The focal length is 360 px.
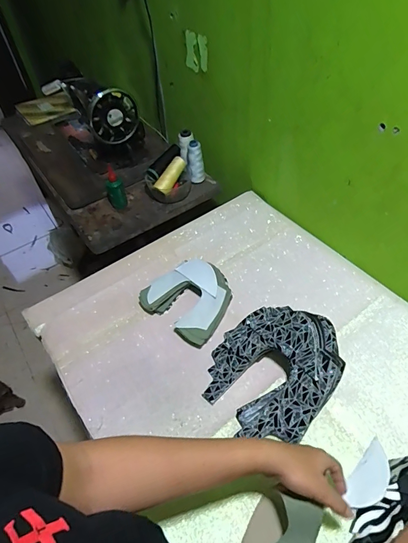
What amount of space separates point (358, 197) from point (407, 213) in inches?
3.87

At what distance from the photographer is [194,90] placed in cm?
101.1

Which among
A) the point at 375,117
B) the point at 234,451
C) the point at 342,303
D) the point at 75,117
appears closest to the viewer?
the point at 234,451

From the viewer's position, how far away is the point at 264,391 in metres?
0.603

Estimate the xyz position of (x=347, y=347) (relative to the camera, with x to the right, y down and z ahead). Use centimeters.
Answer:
(25.4, 13.5, 63.8)

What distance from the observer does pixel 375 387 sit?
0.588m

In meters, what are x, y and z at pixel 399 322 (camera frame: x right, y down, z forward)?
(0.361, 0.094, 0.662)

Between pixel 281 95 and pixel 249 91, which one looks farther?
pixel 249 91

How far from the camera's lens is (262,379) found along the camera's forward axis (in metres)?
0.618

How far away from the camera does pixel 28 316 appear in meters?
0.719

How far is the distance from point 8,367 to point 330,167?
1.443m

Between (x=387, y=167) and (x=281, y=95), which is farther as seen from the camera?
(x=281, y=95)

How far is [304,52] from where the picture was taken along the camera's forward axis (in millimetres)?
611

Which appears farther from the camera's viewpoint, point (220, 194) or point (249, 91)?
point (220, 194)

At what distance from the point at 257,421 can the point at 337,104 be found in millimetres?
534

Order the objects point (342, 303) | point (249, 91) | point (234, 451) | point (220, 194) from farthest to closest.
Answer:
1. point (220, 194)
2. point (249, 91)
3. point (342, 303)
4. point (234, 451)

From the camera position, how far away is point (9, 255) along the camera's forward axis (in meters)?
1.955

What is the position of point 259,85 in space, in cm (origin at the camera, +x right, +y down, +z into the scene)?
(11.6, -38.6, 74.5)

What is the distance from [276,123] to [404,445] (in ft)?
2.087

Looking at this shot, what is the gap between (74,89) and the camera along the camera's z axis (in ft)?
3.363

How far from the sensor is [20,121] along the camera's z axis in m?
1.232

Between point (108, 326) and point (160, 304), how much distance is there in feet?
0.362

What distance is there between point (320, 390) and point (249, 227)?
0.433 metres
